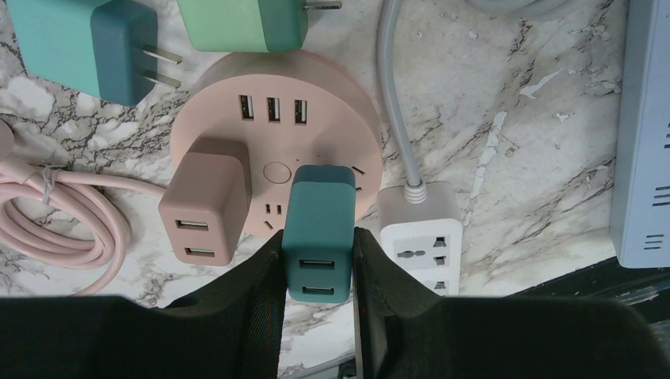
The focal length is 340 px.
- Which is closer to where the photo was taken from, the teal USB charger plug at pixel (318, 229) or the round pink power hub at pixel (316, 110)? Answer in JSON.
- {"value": "teal USB charger plug"}
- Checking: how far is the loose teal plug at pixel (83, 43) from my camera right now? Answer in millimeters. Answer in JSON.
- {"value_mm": 136}
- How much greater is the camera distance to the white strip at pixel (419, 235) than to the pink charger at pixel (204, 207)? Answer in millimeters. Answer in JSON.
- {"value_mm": 71}
